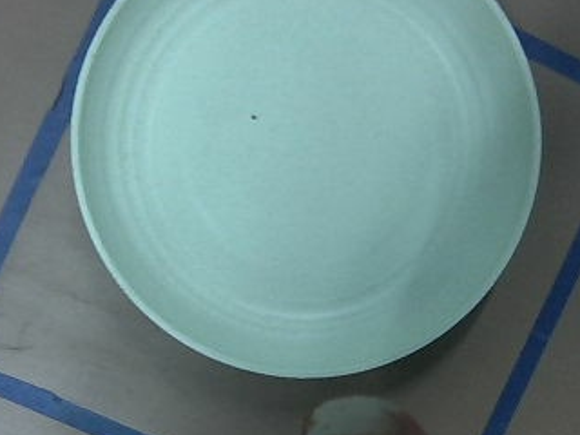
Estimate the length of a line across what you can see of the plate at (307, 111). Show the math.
Actual size ≈ 20.1 cm
Edges: (71, 140), (539, 140)
Size in pixels = 539 - 71 = 468 px
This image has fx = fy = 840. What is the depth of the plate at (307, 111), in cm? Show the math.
Distance from the camera = focal length · actual size / size in pixels = 840 · 20.1 / 468 = 36.1 cm
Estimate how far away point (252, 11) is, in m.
0.37
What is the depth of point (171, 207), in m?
0.37
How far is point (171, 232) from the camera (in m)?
0.37
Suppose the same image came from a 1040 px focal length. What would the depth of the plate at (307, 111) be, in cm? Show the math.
Distance from the camera = focal length · actual size / size in pixels = 1040 · 20.1 / 468 = 44.7 cm
